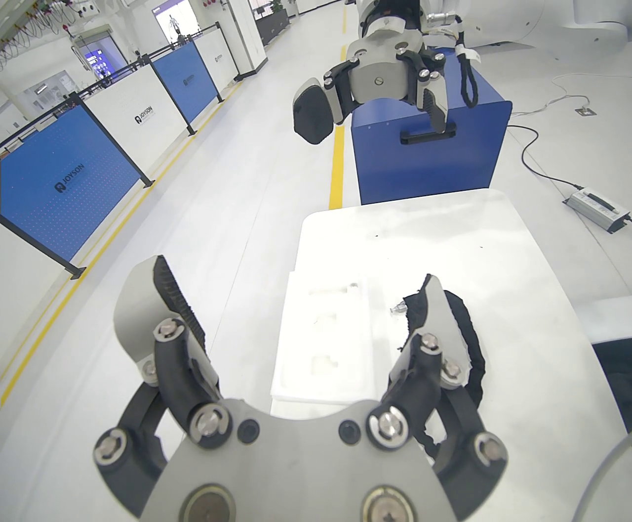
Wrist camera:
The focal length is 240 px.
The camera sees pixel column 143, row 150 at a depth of 122.0 inches.
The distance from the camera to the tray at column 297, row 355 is 19.5 inches.
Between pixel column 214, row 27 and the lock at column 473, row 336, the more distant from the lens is pixel column 214, row 27.
